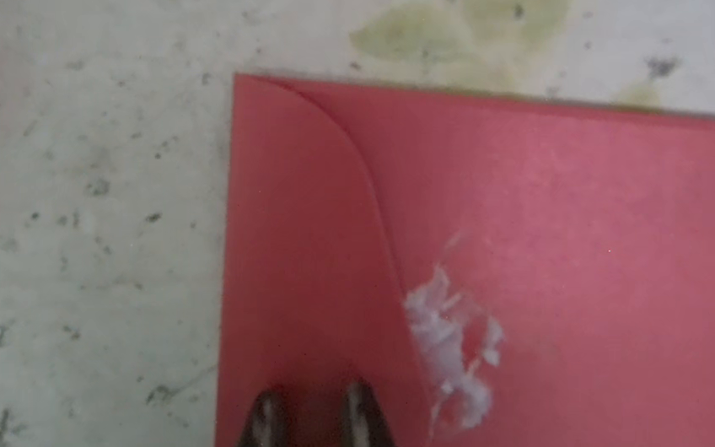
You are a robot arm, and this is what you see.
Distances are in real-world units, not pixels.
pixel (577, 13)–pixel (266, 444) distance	0.072 m
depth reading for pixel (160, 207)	0.088 m
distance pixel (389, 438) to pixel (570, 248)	0.038 m
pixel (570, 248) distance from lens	0.094 m
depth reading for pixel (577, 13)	0.080 m
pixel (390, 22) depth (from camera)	0.079 m
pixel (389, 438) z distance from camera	0.089 m
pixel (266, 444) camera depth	0.087 m
